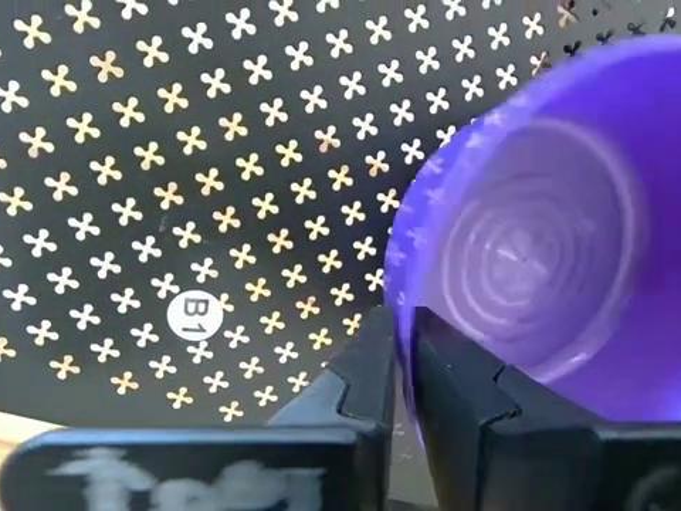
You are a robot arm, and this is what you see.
The camera sees the purple mini bowl at 598,243 at a depth of 14.6 cm.
Point 141,141 lies at roughly 12.0 cm from the camera.
Taking depth into account, point 261,188 and the purple mini bowl at 598,243 are 10.8 cm apart.
The camera is separated from point 670,389 by 13.4 cm.
In this photo, of point 596,359 and point 10,127, the more distant one is point 596,359.
In camera coordinates, point 261,188 has a depth of 13.0 cm.
